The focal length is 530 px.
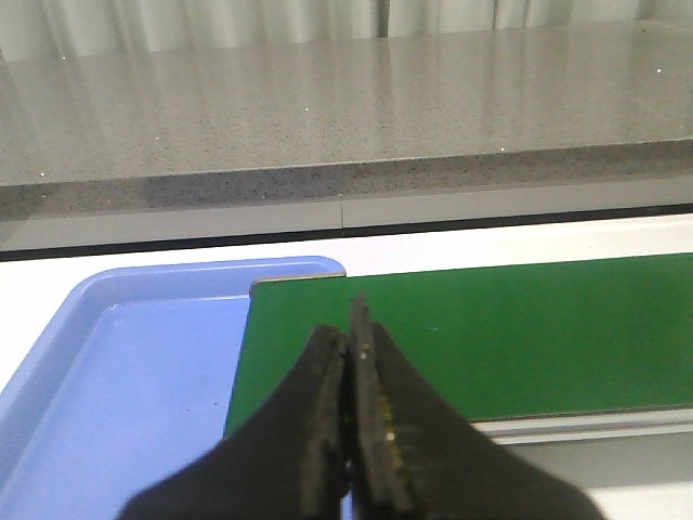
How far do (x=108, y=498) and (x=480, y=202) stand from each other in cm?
44.1

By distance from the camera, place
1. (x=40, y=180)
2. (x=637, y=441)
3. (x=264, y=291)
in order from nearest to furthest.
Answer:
1. (x=637, y=441)
2. (x=264, y=291)
3. (x=40, y=180)

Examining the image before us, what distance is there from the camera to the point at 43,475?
1.218 feet

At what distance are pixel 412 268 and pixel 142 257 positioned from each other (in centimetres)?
30.2

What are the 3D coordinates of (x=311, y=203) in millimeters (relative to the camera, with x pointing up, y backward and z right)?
(39, -592, -40)

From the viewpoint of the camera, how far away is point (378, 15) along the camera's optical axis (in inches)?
39.99

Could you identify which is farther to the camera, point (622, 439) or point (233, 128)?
point (233, 128)

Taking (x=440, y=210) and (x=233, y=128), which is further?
(x=233, y=128)

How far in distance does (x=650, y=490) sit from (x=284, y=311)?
270 millimetres

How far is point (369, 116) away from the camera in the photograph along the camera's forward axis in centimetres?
68.0

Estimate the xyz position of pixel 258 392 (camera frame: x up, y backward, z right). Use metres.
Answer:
(-0.097, -0.338, -0.056)

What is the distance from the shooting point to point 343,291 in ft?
1.38

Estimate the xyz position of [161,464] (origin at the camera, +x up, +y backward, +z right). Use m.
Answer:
(-0.157, -0.375, -0.129)

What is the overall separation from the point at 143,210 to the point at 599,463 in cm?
48.9

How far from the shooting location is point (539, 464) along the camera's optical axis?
350mm

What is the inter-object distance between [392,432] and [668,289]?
401mm

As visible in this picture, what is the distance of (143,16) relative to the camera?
1002 millimetres

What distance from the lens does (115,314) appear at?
517 mm

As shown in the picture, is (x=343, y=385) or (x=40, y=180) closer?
(x=343, y=385)

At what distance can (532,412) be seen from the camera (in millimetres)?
314

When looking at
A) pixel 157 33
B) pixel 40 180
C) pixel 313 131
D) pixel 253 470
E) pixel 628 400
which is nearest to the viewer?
pixel 253 470

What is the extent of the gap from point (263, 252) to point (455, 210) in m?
0.22

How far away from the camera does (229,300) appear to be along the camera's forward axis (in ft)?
1.73
